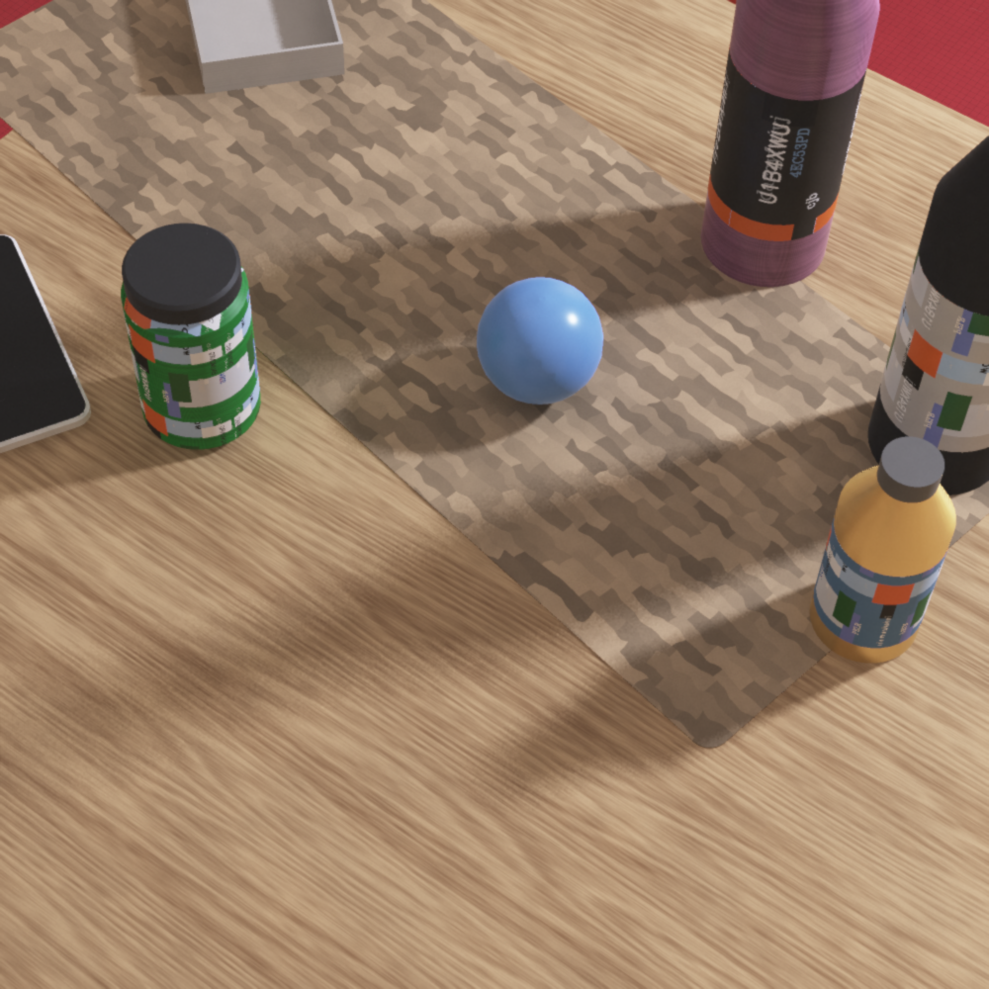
### Say the depth of the jar seen at 191,335.
105.3 centimetres

### Guess how far the surface at 290,696 is from the lens.
104.6 centimetres

### Distance between the bottle seen at 883,554 and the jar seen at 191,335 please
36.8 centimetres

### Judging from the image, how far is the ball seen at 539,340 from the surface at 233,122?
30.3 centimetres

### The surface at 947,483 and the surface at 590,47: how much farther off is the second one?
21.8 centimetres

### whats closer to the camera the bottle seen at 883,554 or the surface at 242,64
The bottle seen at 883,554

